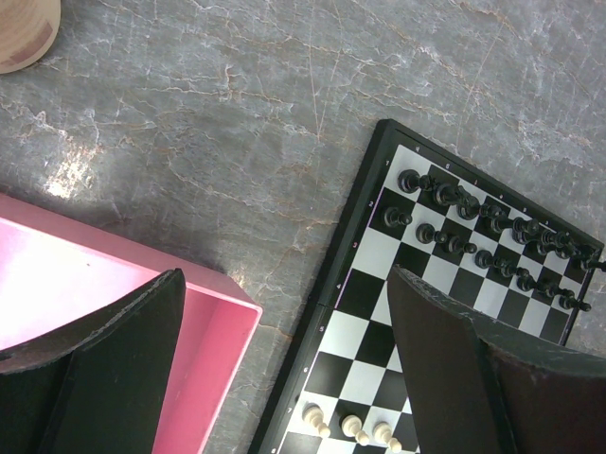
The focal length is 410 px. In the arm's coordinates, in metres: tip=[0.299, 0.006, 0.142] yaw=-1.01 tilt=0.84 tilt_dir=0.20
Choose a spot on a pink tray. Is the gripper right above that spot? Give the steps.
Pink tray: at (1, 269)
Going straight down, the gripper lands at: (213, 236)
Offset right in the image ≈ -0.120 m
Offset up in the image ≈ -0.013 m
Image right, in the arm's axes = (cos(yaw), sin(yaw)) = (cos(-1.01), sin(-1.01)) = (0.532, -0.847)
Image up, in the arm's axes = (-sin(yaw), cos(yaw)) = (0.847, 0.532)
Move = offset right × image right + offset up × image up = -0.120 × (0.532, -0.847) + (-0.013) × (0.847, 0.532) = (-0.075, 0.095) m
Target = tip + move = (0.299, 0.006) + (-0.075, 0.095) = (0.224, 0.101) m
Length of the move = √((-0.075)² + 0.095²) = 0.121 m
Lined up (within 0.02 m)? 0.121 ≥ 0.02, so no
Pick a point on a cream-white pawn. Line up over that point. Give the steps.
Cream-white pawn: at (352, 423)
Going straight down, the gripper lands at: (213, 236)
Offset right in the image ≈ 0.099 m
Offset up in the image ≈ -0.145 m
Image right, in the arm's axes = (cos(yaw), sin(yaw)) = (cos(-1.01), sin(-1.01)) = (0.532, -0.847)
Image up, in the arm's axes = (-sin(yaw), cos(yaw)) = (0.847, 0.532)
Move = offset right × image right + offset up × image up = 0.099 × (0.532, -0.847) + (-0.145) × (0.847, 0.532) = (-0.070, -0.161) m
Target = tip + move = (0.299, 0.006) + (-0.070, -0.161) = (0.229, -0.155) m
Length of the move = √((-0.070)² + (-0.161)²) = 0.176 m
Lined up before the move (within 0.02 m)? 0.176 ≥ 0.02, so no
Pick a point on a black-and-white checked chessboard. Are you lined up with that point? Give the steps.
Black-and-white checked chessboard: at (341, 375)
Going straight down, the gripper lands at: (213, 236)
Offset right in the image ≈ 0.091 m
Offset up in the image ≈ -0.108 m
Image right, in the arm's axes = (cos(yaw), sin(yaw)) = (cos(-1.01), sin(-1.01)) = (0.532, -0.847)
Image up, in the arm's axes = (-sin(yaw), cos(yaw)) = (0.847, 0.532)
Move = offset right × image right + offset up × image up = 0.091 × (0.532, -0.847) + (-0.108) × (0.847, 0.532) = (-0.043, -0.135) m
Target = tip + move = (0.299, 0.006) + (-0.043, -0.135) = (0.256, -0.129) m
Length of the move = √((-0.043)² + (-0.135)²) = 0.142 m
Lined up (within 0.02 m)? 0.142 ≥ 0.02, so no
